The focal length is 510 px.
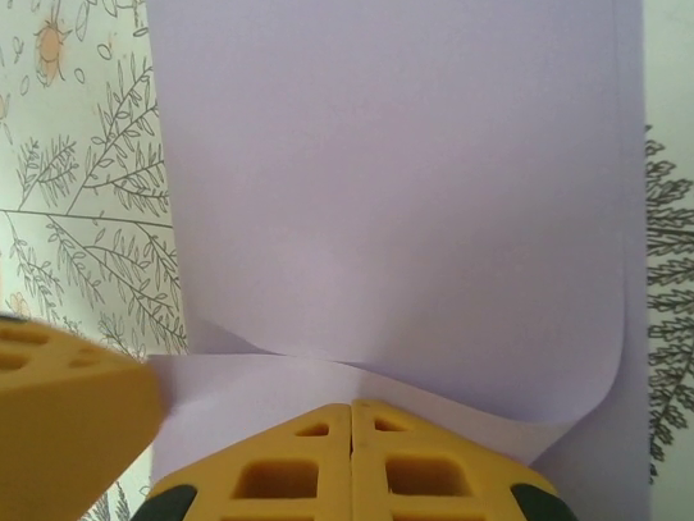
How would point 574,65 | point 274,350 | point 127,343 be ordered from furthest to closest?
point 127,343, point 274,350, point 574,65

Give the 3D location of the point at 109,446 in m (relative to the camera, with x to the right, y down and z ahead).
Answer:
(-0.044, 0.035, 0.095)

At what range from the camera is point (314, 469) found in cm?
7.2

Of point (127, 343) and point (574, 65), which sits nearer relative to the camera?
point (574, 65)

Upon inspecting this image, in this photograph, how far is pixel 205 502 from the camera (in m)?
0.062

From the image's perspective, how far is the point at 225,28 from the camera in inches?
4.04

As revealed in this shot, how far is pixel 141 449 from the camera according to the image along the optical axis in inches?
3.99

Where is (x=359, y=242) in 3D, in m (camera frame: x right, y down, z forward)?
(0.002, -0.003, 0.090)

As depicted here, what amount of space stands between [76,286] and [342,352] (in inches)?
4.37

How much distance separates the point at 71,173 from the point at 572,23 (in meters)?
0.147

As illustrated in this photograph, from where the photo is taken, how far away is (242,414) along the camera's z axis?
0.382ft

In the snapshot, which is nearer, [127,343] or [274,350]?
[274,350]

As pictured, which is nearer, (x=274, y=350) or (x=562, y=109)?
(x=562, y=109)

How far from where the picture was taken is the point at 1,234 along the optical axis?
0.656ft

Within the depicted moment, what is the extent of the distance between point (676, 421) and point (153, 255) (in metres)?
0.117

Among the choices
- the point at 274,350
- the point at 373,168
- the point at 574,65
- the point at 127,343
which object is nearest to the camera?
the point at 574,65

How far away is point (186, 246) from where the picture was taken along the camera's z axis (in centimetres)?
12.3

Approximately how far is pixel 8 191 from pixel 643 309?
0.211 metres

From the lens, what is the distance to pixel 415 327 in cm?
8.5

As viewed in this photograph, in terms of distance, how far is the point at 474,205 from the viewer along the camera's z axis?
75 mm

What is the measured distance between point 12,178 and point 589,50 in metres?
0.197

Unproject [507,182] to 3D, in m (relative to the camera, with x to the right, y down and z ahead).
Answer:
(0.023, -0.011, 0.072)

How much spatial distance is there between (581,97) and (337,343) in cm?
5.9
